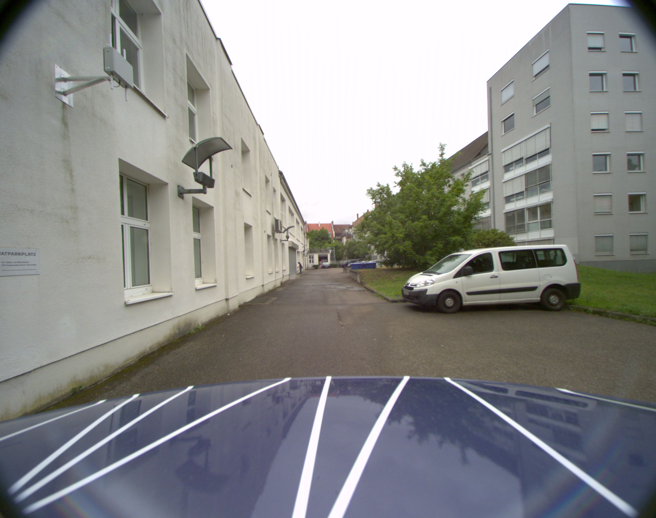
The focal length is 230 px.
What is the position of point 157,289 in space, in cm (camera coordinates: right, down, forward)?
(-347, 57, 466)

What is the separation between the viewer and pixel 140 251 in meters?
4.70

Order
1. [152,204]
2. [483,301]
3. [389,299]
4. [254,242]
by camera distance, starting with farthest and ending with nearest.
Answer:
[254,242] > [389,299] > [483,301] > [152,204]

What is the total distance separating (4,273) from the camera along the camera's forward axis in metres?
2.29

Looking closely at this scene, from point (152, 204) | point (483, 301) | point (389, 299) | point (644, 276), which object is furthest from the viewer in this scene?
point (644, 276)

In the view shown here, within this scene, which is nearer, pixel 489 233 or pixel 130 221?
pixel 130 221

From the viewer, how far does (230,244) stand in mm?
7726

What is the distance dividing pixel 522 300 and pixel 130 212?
9933mm

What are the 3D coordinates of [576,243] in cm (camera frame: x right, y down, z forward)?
(1859, -139, 1734)

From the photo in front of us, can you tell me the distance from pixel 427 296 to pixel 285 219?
17115 millimetres

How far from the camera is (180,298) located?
16.6ft

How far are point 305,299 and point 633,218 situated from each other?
25.4 meters

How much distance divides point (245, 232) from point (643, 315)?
488 inches

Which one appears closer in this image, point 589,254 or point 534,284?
point 534,284

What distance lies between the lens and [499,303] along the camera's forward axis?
655cm

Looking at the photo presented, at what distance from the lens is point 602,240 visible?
684 inches

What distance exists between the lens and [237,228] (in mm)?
8632

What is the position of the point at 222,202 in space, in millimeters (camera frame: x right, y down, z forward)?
(-3355, -1844, 7232)

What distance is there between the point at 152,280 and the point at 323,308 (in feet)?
17.6

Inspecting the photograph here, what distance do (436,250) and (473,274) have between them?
21.6 ft

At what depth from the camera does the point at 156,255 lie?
15.3 feet

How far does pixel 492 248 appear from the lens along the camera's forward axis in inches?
763

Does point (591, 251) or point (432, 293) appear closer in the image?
point (432, 293)
